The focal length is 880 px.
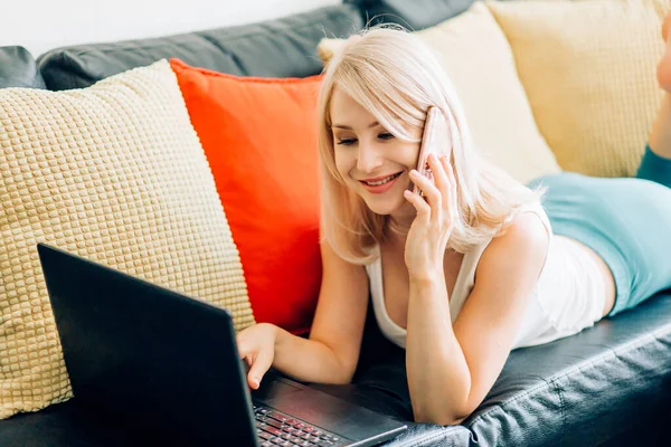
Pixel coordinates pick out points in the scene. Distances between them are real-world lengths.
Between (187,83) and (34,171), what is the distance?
38 cm

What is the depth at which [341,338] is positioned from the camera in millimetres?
1562

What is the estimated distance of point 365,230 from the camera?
1585 millimetres

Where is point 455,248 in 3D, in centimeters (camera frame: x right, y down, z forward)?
(20, 4, 147)

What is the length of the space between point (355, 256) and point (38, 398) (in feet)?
1.89

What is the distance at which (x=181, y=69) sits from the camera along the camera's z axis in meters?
1.63

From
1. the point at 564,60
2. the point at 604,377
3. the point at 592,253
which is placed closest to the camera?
the point at 604,377

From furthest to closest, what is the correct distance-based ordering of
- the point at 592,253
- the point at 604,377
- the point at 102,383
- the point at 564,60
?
the point at 564,60 > the point at 592,253 > the point at 604,377 > the point at 102,383

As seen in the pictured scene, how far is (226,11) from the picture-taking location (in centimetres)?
205

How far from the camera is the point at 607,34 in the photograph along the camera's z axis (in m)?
2.21

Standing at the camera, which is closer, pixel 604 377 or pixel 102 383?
pixel 102 383

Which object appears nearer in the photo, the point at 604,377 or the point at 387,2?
the point at 604,377

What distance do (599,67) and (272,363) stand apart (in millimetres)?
1214

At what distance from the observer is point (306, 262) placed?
5.32ft

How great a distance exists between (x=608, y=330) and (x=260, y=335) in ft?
2.18

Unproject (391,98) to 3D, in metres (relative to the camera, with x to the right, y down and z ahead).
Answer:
(0.09, -0.19, 1.33)

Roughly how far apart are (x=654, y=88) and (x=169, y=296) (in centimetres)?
159

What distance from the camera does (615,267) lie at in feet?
5.80

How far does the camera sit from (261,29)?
1.93 m

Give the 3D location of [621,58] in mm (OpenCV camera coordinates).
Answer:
(707, -408, 2188)

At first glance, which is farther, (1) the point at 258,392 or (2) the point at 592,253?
(2) the point at 592,253

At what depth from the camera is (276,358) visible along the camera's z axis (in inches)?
57.4

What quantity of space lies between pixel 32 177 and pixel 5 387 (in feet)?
1.02
